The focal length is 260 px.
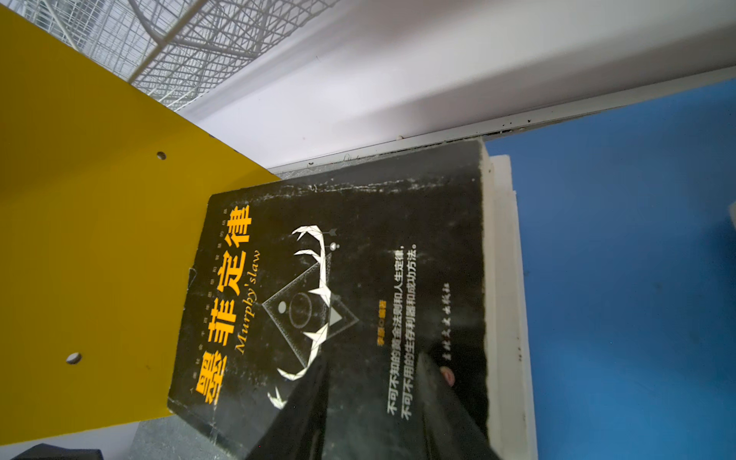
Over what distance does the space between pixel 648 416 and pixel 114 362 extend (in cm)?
29.0

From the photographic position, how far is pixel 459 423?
6.3cm

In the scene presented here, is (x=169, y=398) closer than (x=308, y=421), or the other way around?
(x=308, y=421)

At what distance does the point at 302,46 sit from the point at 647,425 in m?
0.428

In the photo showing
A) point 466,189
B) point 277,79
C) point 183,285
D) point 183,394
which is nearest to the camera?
point 466,189

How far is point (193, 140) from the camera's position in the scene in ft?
0.685

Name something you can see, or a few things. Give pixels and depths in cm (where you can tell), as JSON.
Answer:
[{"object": "white book", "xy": [503, 279]}, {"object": "black book", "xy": [338, 286], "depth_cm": 13.1}]

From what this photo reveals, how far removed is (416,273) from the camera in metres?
0.111

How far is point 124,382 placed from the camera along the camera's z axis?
17.0 cm

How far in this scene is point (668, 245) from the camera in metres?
0.123

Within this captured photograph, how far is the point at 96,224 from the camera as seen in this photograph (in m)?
0.162

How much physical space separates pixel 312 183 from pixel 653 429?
7.62 inches

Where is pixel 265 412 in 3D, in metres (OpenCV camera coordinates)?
(-0.058, 0.098, 0.141)

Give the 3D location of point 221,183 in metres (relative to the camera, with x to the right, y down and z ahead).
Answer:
(-0.132, -0.031, 0.226)

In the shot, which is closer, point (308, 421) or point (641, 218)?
point (308, 421)

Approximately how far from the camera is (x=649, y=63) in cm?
27.8

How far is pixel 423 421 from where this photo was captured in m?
0.093
